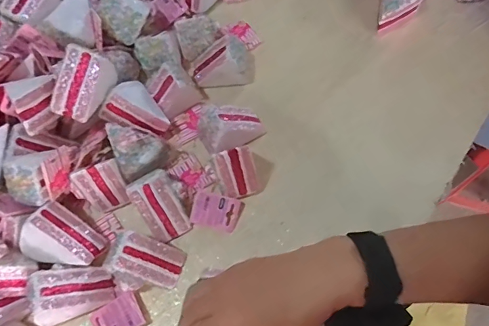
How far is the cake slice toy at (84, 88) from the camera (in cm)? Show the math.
Opposite edges: (97, 51), (72, 120)
Actual size ≈ 9.4 cm
Apparent size = √((97 − 72)² + (120 − 51)²) = 73 px
Focal length ≈ 420 px
Depth = focal length × actual size ÷ apparent size = 420 × 9.4 ÷ 73 = 54.1 cm
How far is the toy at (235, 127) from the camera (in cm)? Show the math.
Opposite edges: (198, 130), (265, 131)
Actual size ≈ 9.5 cm
Apparent size = √((265 − 198)² + (131 − 130)²) = 67 px
Depth = focal length × actual size ÷ apparent size = 420 × 9.5 ÷ 67 = 59.6 cm
